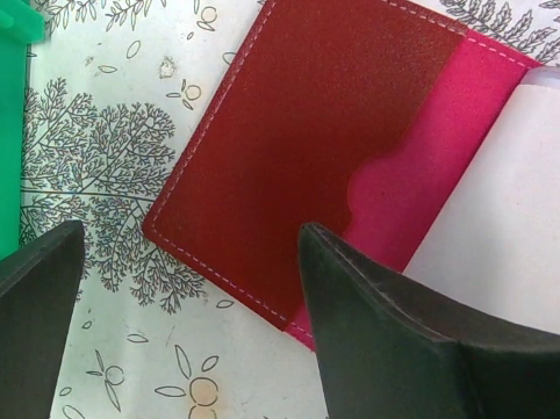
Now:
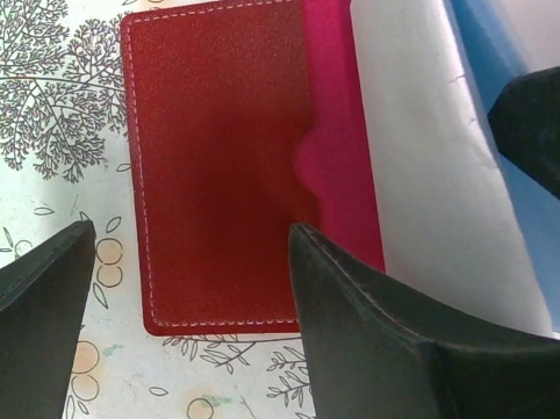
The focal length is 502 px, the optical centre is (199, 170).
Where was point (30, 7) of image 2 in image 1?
[136, 124]
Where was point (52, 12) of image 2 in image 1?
[159, 131]
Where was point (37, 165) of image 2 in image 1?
[134, 289]
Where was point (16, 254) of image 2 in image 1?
[107, 380]
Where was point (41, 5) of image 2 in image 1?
[147, 123]
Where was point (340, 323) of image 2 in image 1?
on the gripper
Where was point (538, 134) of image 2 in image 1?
moved
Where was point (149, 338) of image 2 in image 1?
out of view
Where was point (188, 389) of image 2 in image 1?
out of view
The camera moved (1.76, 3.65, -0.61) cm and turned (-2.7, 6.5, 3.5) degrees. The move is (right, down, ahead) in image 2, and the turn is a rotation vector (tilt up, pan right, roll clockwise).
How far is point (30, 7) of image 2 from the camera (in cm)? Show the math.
Match in image 1: (136, 124)
Lens distortion: small
Without the rotation = (136, 124) rotated by (2.7, -6.5, -3.5) degrees = (73, 105)
Disparity in y = 105 - 7 = 98 px
Pixels from centre = 105 - 170 = -65 px
Depth = (focal length * move down - pixels from centre * move ahead) / disparity = (502 * 3.65 - (-65) * (-0.61)) / 98 = (1832.3 - 39.65) / 98 = 1792.65 / 98 = 18.3 cm
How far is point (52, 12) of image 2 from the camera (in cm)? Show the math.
Match in image 1: (159, 131)
Lens distortion: small
Without the rotation = (159, 131) rotated by (2.7, -6.5, -3.5) degrees = (98, 111)
Disparity in y = 111 - 12 = 99 px
Pixels from centre = 111 - 170 = -59 px
Depth = (focal length * move down - pixels from centre * move ahead) / disparity = (502 * 3.65 - (-59) * (-0.61)) / 99 = (1832.3 - 35.99) / 99 = 1796.31 / 99 = 18.1 cm
